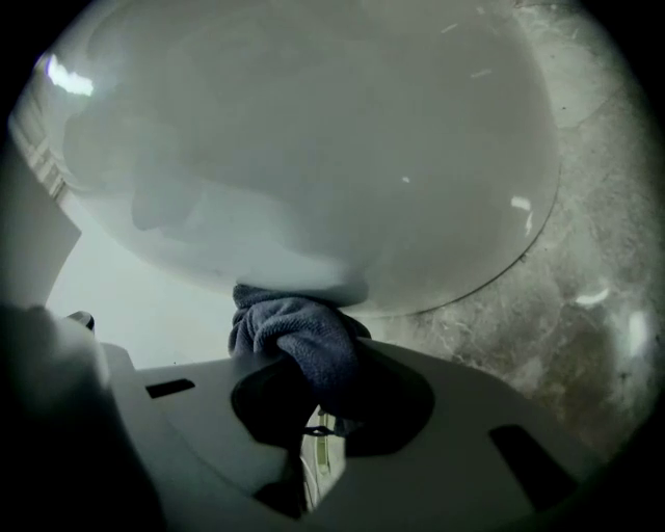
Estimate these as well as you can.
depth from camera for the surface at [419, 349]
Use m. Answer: 0.156 m
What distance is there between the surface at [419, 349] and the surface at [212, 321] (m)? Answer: 0.551 m
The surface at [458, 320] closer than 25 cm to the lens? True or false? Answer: true
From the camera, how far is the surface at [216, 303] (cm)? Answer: 41.1 cm
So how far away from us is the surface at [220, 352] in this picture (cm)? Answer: 39.2 cm
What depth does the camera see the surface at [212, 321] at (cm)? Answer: 40.0 cm
